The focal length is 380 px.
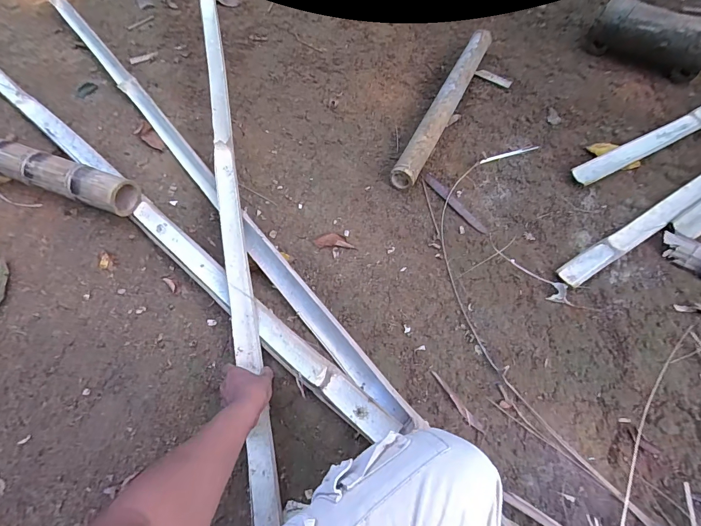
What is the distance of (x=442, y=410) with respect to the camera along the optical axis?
2.088 feet

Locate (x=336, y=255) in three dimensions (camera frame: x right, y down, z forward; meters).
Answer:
(-0.028, -0.014, 0.788)

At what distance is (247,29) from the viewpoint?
1.223 metres

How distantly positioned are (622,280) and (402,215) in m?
0.456

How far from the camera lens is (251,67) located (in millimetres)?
1127

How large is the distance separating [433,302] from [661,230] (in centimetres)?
50.6

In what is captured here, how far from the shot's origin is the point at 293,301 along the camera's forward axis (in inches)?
27.87

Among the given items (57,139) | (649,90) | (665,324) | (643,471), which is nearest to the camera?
(643,471)

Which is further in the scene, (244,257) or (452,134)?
(452,134)

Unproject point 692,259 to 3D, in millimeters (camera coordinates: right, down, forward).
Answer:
(675, -7, 754)

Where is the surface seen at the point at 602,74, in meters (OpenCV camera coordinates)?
(0.702, -0.523, 1.062)

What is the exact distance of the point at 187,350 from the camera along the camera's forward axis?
69.3 cm

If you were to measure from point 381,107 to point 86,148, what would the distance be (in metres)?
0.733

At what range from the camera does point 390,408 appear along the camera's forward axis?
0.601 meters

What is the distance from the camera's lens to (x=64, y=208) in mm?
844

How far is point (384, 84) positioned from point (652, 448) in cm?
98.8

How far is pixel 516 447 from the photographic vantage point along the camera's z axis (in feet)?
2.000

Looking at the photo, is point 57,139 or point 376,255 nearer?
point 376,255

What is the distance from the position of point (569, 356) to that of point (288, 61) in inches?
41.85

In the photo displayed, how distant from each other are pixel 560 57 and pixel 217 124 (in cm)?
97.2

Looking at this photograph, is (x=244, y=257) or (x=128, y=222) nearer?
(x=244, y=257)

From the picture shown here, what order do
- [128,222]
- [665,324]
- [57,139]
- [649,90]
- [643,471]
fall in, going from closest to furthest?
[643,471] < [665,324] < [128,222] < [57,139] < [649,90]

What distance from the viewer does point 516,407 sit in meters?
0.635
